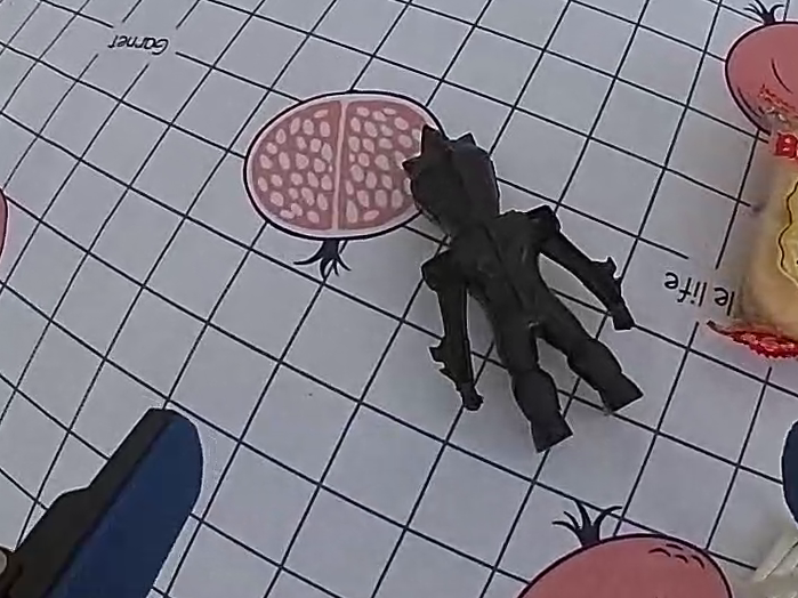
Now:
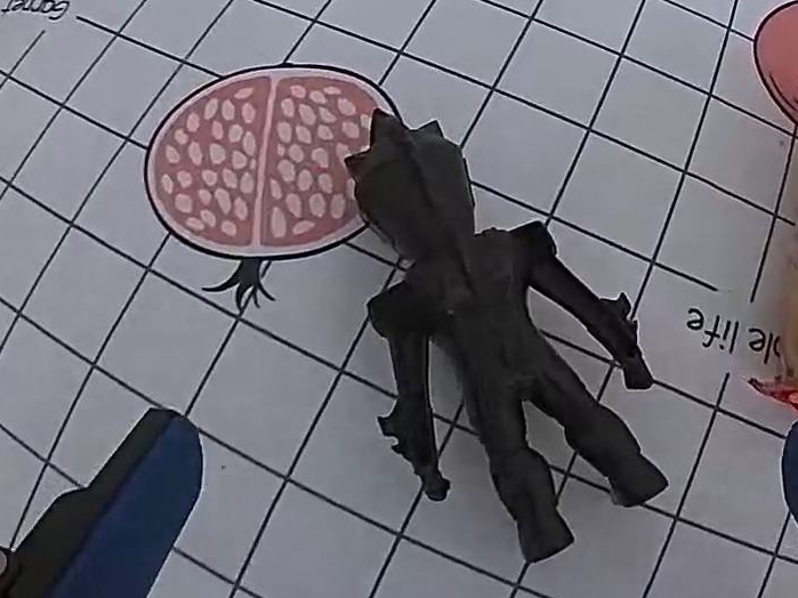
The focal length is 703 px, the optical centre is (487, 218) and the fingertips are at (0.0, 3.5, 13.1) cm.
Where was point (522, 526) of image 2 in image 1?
[536, 430]
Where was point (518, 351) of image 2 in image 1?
[531, 301]
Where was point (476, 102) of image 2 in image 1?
[501, 117]
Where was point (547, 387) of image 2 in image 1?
[554, 327]
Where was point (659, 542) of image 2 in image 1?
[643, 450]
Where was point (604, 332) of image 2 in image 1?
[597, 288]
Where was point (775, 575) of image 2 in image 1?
[738, 483]
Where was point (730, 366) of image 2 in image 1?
[698, 317]
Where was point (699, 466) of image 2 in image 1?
[674, 392]
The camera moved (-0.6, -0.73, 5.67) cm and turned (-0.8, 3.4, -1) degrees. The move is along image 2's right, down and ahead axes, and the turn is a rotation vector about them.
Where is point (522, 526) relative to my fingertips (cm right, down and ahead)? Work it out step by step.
Same point in image 1: (536, 430)
Lens distortion: too large to triangulate
Depth ≈ 13.0 cm
Right of the camera ≈ 0.7 cm
Down from the camera ≈ 6.1 cm
Offset = (right, down, depth) - fingertips = (0.7, 6.1, 13.0) - (0.0, 3.5, 13.1) = (0.7, 2.6, -0.1) cm
Between the fingers? no
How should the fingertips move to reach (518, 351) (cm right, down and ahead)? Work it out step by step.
Same point in image 1: (531, 301)
Lens distortion: small
Corrected for the turn = (531, 301) rotated by (0.8, -3.4, 1) degrees = (488, 291)
Parallax in y = 291 - 351 = -60 px
Pixels from centre = 291 - 218 = 73 px
Depth = (focal length * move down - pixels from centre * move ahead) / parallax = (703 * (-0.73) - 73 * 5.67) / (-60) = (-513.19 - 413.91) / (-60) = -927.1 / (-60) = 15.5 cm
Right of the camera = (x - centre x) * depth / focal length = (518 - 487) * 15.5 / 703 = 0.7 cm
Down from the camera = (y - centre y) * depth / focal length = (351 - 218) * 15.5 / 703 = 2.9 cm
Offset = (right, down, depth) - fingertips = (0.7, 2.9, 15.5) - (0.0, 3.5, 13.1) = (0.7, -0.6, 2.4) cm
Between the fingers? no
